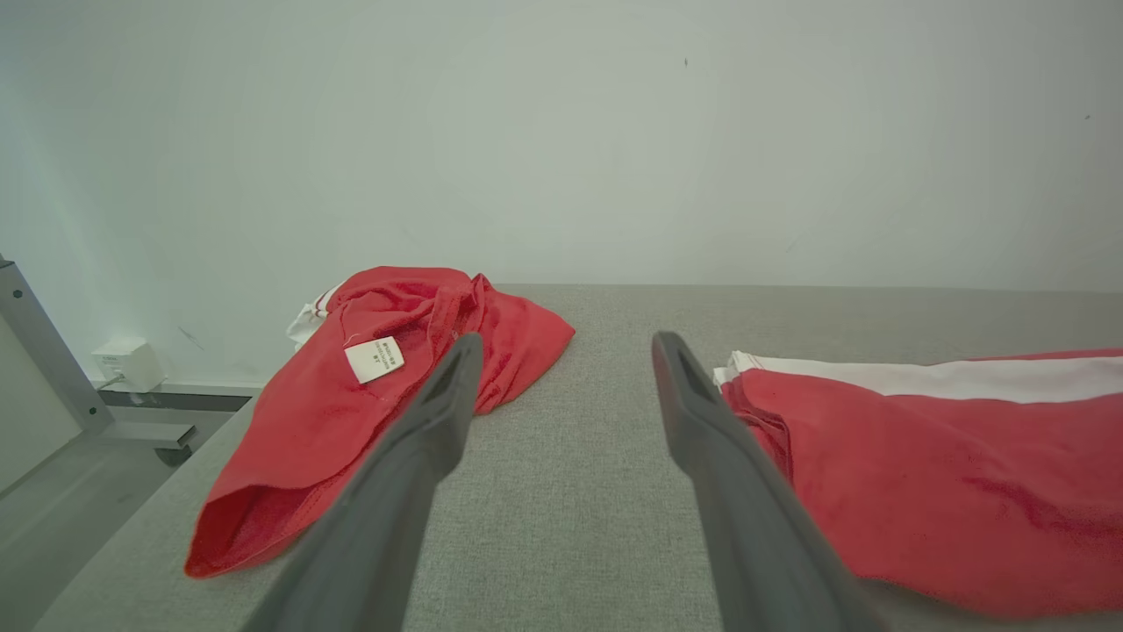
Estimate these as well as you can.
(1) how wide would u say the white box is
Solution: about 4 inches
